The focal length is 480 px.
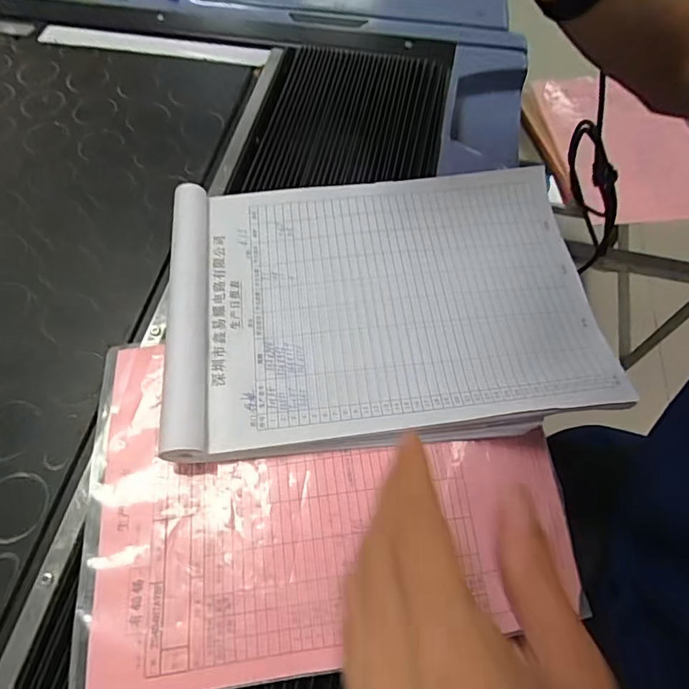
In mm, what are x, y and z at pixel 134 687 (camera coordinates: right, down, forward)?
(-109, 177, 249)

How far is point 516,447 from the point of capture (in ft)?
1.070

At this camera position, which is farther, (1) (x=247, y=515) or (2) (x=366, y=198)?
(2) (x=366, y=198)

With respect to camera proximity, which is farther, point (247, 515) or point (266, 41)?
point (266, 41)

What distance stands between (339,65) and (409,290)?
0.303 m

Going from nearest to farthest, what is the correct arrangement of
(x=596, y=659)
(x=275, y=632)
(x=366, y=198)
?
(x=596, y=659), (x=275, y=632), (x=366, y=198)

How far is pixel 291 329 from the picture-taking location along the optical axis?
34.2cm

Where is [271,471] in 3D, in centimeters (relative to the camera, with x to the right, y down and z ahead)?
(-4.6, 8.0, 30.4)

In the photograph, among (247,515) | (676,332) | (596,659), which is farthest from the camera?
(676,332)

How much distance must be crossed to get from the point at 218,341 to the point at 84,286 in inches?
5.24

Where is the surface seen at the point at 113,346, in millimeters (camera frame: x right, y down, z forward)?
(-168, 1, 351)

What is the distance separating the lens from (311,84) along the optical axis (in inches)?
20.25

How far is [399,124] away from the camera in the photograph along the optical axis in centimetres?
51.4

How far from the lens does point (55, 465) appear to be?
0.314 metres

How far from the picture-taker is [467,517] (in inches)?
11.83

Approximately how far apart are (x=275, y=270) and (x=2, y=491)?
0.758 feet

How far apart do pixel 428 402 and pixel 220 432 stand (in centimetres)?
13.5

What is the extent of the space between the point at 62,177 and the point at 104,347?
0.630ft

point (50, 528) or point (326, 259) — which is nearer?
point (50, 528)

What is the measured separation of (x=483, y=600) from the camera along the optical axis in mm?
280

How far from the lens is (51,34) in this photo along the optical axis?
534 millimetres

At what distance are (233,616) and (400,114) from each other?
48.0 centimetres

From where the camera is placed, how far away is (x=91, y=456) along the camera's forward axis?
310 mm
